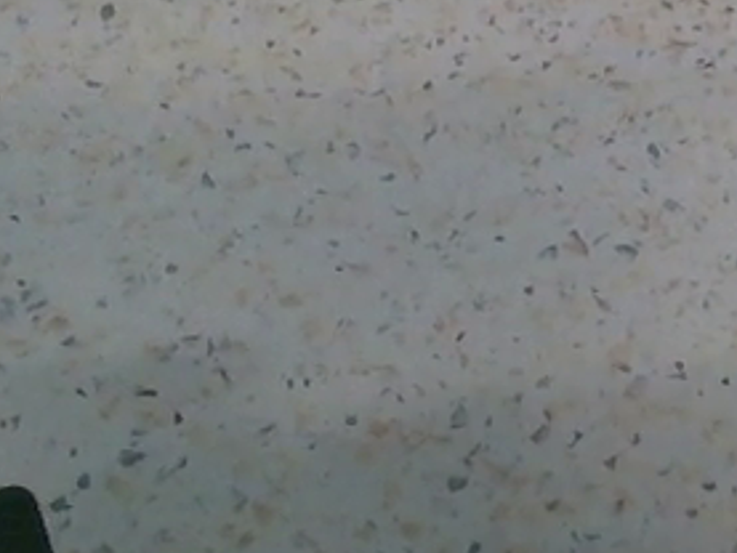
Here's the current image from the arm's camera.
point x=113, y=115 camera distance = 22.4 cm
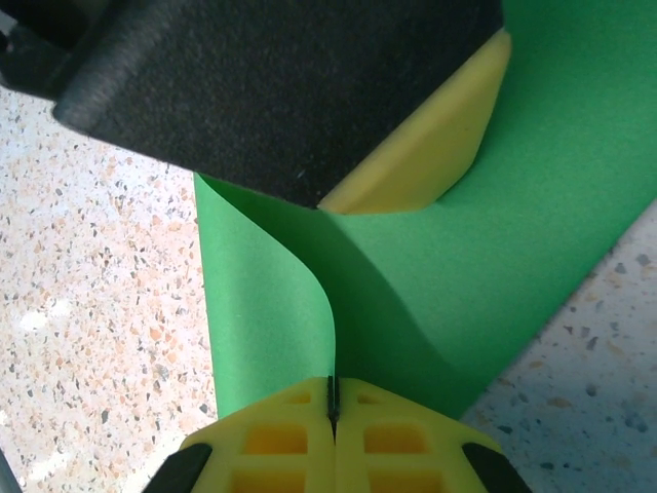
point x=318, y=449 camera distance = 6.2 cm
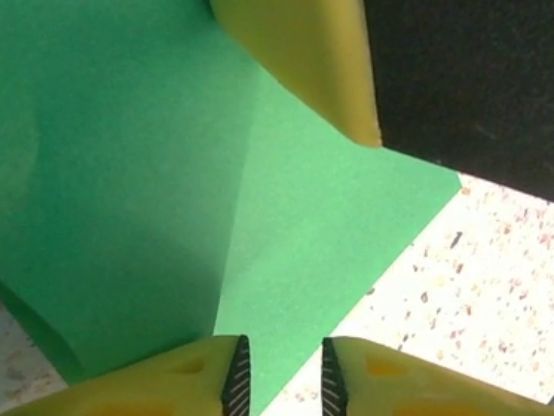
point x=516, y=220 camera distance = 17.5 cm
